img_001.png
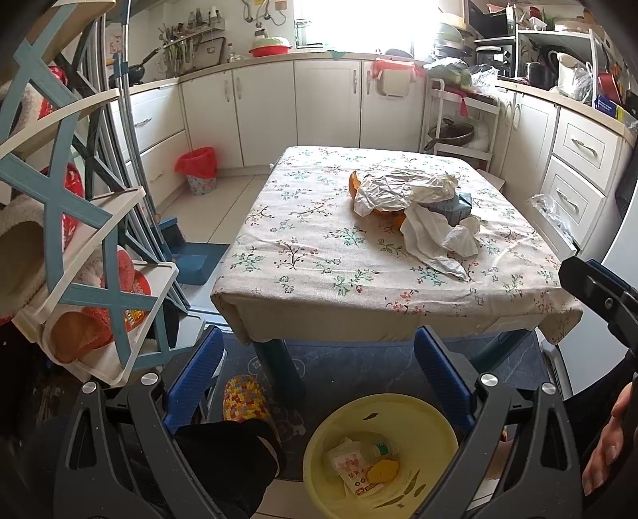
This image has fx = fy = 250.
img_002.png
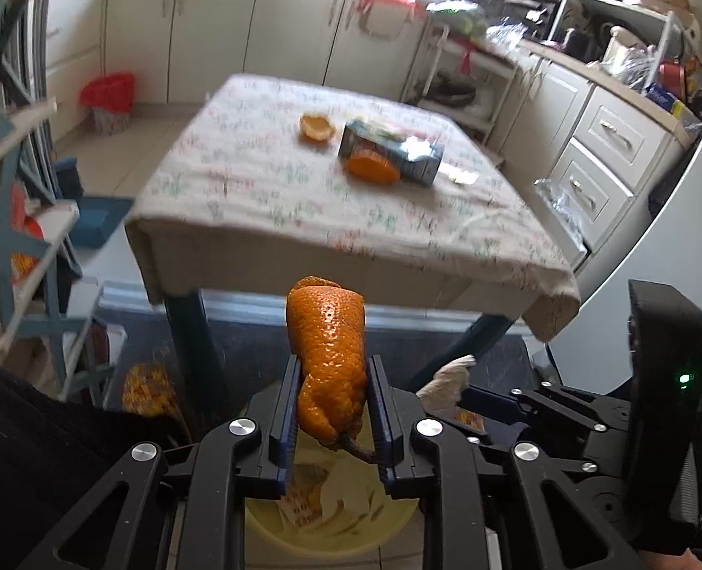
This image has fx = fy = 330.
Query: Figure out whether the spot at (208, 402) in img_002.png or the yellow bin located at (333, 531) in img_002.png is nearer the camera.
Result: The yellow bin located at (333, 531) in img_002.png.
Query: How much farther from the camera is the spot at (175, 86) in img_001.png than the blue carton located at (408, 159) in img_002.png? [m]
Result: 0.679m.
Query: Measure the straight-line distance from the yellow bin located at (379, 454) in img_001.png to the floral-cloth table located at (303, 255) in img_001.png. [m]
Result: 0.458m.
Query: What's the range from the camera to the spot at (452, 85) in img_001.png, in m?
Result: 0.818m.
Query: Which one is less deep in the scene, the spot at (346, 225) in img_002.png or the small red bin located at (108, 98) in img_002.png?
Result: The spot at (346, 225) in img_002.png.
